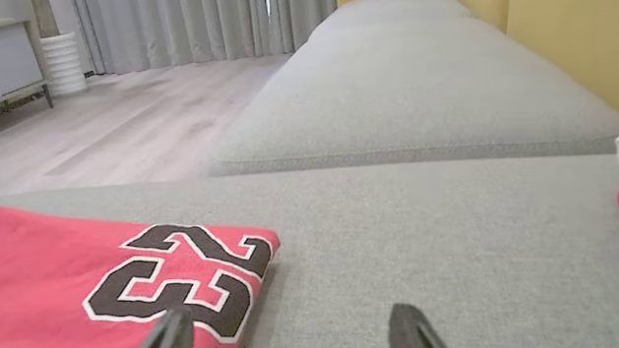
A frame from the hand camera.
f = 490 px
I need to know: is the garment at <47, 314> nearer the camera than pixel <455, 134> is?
yep
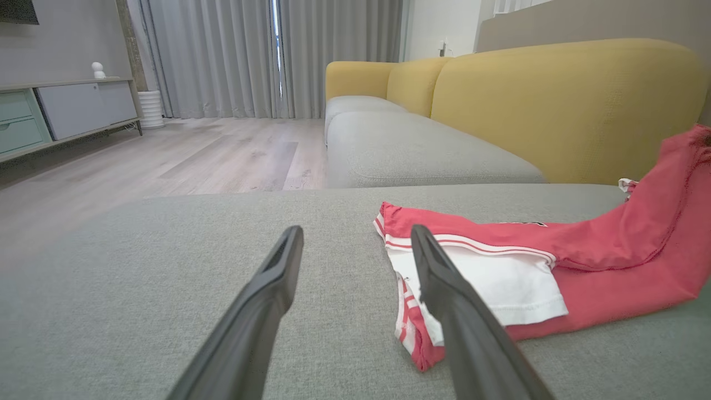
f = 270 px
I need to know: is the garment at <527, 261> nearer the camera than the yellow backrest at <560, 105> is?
yep
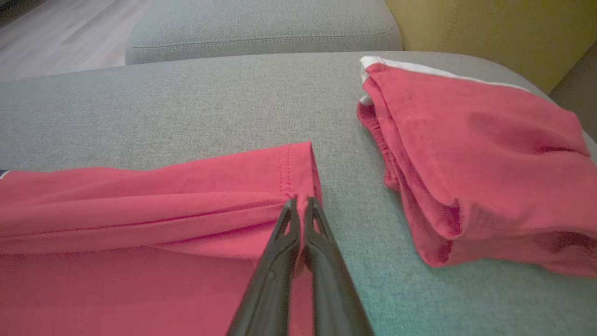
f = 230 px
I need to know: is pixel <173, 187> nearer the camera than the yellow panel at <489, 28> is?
yep
